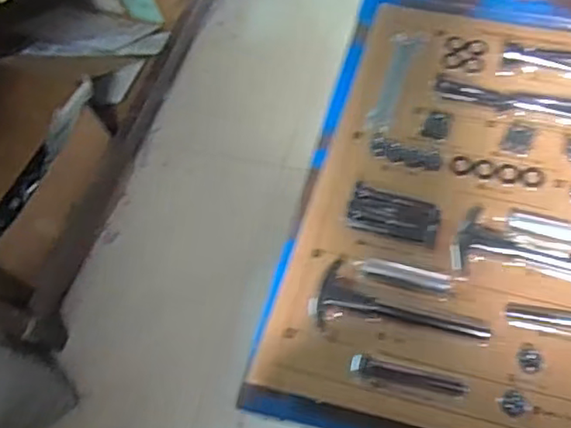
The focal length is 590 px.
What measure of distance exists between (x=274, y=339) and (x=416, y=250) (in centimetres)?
13.3

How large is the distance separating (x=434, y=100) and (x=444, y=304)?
0.20m

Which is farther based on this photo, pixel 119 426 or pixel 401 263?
pixel 119 426

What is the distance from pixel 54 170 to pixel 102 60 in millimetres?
392

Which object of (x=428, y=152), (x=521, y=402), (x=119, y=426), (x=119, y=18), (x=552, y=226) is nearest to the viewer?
(x=521, y=402)

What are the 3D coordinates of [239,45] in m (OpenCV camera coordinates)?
(-0.154, -0.591, 2.104)

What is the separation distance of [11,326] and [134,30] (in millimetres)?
1220

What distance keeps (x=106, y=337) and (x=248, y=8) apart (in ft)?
4.08

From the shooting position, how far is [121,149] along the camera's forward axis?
5.894 feet

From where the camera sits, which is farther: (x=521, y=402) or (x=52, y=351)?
(x=52, y=351)

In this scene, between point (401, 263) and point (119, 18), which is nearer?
point (401, 263)

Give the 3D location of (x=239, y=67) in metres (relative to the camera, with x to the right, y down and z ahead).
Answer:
(-0.150, -0.497, 2.045)

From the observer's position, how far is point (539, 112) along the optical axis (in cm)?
50.9

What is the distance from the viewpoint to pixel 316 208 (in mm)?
510

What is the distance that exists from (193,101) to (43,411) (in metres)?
0.99

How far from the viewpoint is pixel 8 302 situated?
57.50 inches

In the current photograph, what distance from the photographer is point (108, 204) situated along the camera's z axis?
178.7cm

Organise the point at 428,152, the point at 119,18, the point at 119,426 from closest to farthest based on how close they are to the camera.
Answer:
1. the point at 428,152
2. the point at 119,426
3. the point at 119,18

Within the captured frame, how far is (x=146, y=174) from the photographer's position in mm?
1837

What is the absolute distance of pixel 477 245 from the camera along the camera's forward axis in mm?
465

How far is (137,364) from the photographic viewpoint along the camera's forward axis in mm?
1568

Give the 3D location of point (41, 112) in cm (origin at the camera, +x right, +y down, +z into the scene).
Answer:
(-62.2, -26.5, 164.9)

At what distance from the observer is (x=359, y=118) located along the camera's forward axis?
0.55 meters
